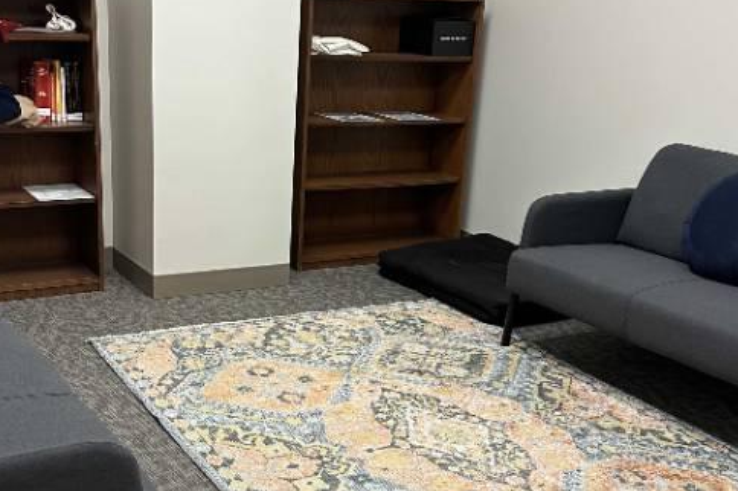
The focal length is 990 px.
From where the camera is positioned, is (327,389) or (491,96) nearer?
(327,389)

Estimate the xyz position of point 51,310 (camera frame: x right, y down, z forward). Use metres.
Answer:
(-1.28, 0.26, 3.91)

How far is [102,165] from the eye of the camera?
450cm

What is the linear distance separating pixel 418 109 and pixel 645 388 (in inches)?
86.8

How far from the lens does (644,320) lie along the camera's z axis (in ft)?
10.6

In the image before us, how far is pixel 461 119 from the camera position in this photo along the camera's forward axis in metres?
5.03

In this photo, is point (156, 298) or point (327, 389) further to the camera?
point (156, 298)

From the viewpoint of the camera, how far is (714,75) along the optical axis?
390 centimetres

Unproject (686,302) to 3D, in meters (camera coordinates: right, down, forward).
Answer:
(1.00, 0.18, 3.17)

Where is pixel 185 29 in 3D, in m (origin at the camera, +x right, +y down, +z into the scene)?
(-0.73, -0.85, 3.93)

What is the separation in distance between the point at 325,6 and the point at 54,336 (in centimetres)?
211

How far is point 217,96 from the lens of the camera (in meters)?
4.08

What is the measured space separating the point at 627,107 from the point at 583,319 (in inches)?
47.2

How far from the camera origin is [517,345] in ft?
12.6

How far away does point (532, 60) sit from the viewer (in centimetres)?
473

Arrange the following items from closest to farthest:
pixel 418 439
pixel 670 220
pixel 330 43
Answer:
1. pixel 418 439
2. pixel 670 220
3. pixel 330 43

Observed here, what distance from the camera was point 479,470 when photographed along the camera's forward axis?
9.18ft

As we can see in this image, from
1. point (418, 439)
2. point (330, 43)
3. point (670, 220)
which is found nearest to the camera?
point (418, 439)

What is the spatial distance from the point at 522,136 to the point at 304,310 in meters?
1.48

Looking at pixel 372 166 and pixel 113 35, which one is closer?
pixel 113 35

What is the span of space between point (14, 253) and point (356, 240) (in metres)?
1.72

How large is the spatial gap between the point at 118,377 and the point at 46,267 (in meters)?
1.27

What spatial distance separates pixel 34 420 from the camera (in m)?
1.95
